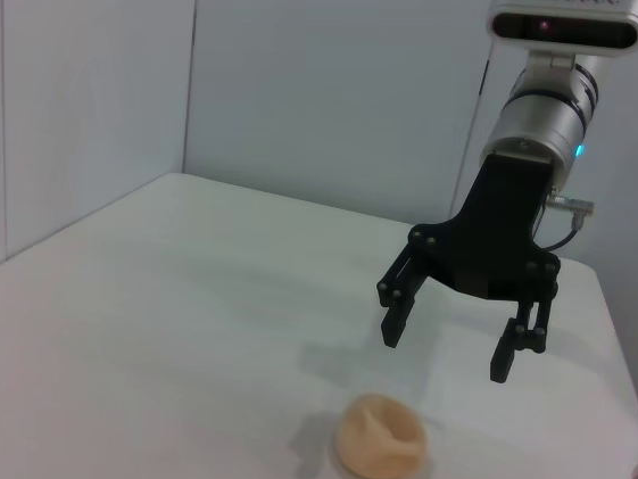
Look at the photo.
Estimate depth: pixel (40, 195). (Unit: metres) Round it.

0.69 metres

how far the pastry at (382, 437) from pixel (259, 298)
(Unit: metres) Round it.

0.25 metres

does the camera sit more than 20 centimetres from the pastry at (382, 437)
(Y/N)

Y

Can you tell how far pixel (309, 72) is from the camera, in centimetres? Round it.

94 centimetres

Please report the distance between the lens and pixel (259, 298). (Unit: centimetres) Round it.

68 centimetres

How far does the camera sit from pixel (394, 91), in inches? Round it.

36 inches

